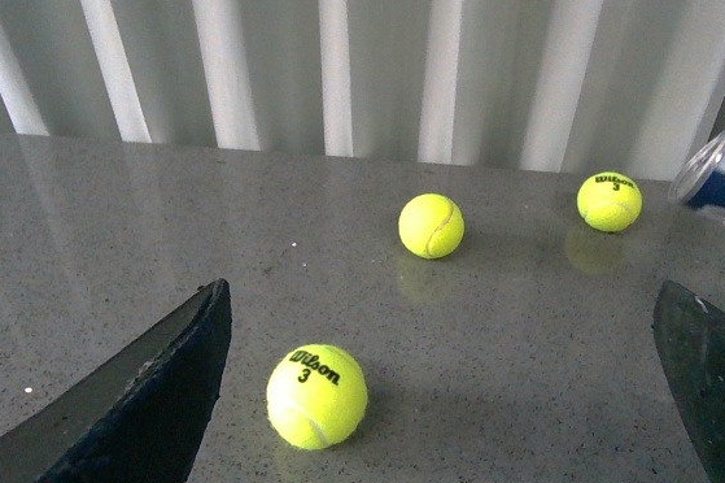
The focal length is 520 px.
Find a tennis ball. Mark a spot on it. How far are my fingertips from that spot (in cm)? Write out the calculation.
Where the fingertips would meet: at (436, 302), depth ~ 10.2 cm
Tennis ball: at (318, 394), depth ~ 32.9 cm
Forward = object depth - fingertip depth = 32.9 - 10.2 = 22.7 cm
Right of the fingertips ~ -5.5 cm
Down from the fingertips ~ 10.6 cm
Distance = sqrt(forward**2 + right**2 + down**2) = sqrt(22.7**2 + (-5.5)**2 + 10.6**2) = 25.6 cm
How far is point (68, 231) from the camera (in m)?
0.552
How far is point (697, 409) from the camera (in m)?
0.087
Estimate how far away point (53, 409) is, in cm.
6.6
